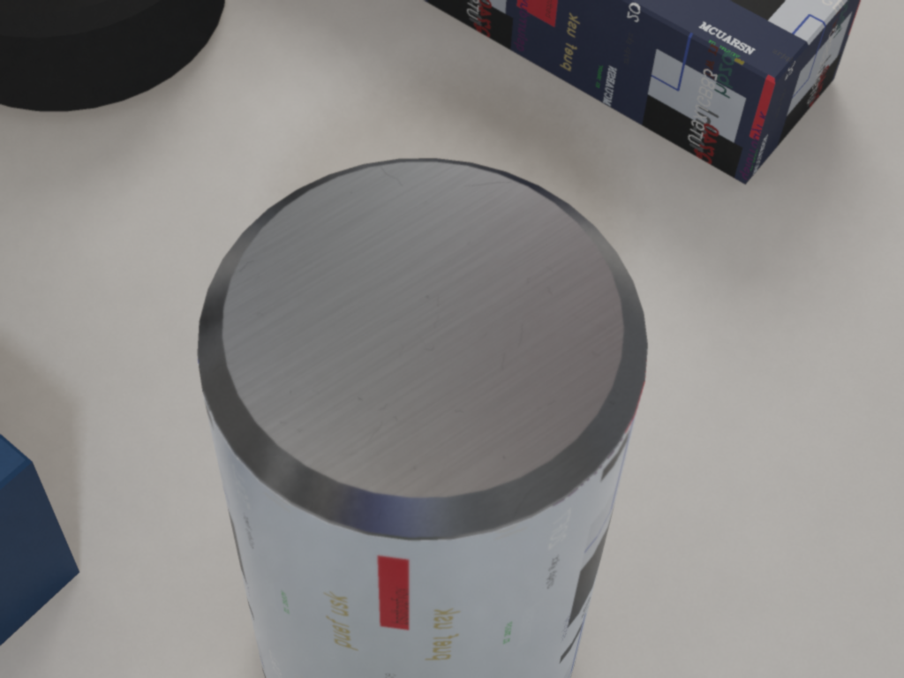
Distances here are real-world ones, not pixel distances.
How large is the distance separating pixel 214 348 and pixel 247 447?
1.6cm

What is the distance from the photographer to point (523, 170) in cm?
39.7

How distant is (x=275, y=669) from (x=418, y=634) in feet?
0.191

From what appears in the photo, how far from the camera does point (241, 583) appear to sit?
0.334 meters

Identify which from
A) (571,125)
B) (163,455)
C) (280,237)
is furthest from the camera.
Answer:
(571,125)

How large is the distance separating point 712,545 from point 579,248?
12.9 centimetres

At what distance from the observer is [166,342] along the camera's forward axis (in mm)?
367

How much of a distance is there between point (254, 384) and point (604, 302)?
0.052 metres

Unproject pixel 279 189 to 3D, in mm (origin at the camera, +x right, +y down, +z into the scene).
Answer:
(-43, -38, 392)

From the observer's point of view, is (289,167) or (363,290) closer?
(363,290)

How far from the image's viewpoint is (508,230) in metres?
0.235

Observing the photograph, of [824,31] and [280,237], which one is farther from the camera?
[824,31]

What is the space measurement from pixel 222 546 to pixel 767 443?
4.90 inches

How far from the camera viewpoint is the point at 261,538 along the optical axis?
0.236 meters

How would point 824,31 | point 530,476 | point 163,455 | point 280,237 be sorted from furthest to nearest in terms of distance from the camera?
1. point 824,31
2. point 163,455
3. point 280,237
4. point 530,476

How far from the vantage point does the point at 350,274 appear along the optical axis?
230 mm

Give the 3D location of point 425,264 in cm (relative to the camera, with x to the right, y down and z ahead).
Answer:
(-0.4, -1.1, 23.1)

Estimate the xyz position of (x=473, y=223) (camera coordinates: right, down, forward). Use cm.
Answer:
(0.3, -1.7, 23.5)

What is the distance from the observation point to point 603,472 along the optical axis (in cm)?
22.2

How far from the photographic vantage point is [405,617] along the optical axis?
0.235m

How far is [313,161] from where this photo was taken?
39.7 centimetres

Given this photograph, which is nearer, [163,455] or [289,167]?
[163,455]

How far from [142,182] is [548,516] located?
0.678 feet
